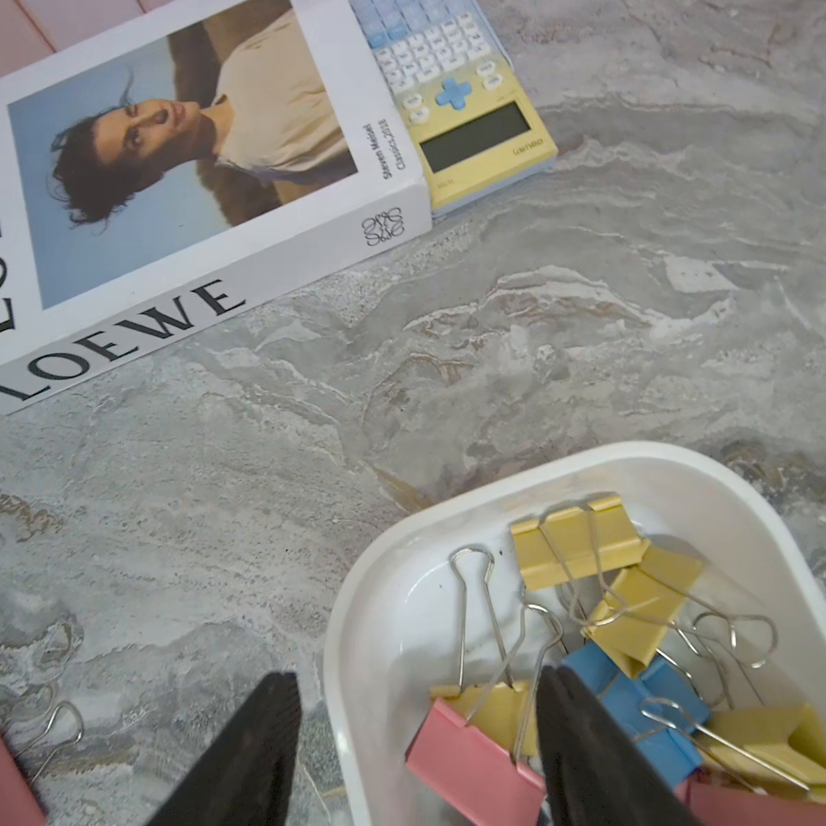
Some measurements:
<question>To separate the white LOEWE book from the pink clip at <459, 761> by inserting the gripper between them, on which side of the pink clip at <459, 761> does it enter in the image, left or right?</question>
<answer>left</answer>
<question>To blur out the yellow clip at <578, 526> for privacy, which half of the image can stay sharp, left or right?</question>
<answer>left</answer>
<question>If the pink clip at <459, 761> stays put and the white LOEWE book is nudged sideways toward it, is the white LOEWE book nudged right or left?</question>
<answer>right</answer>
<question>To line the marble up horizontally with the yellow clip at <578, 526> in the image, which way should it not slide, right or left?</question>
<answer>right</answer>
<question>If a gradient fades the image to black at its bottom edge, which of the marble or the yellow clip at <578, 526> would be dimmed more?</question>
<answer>the yellow clip</answer>
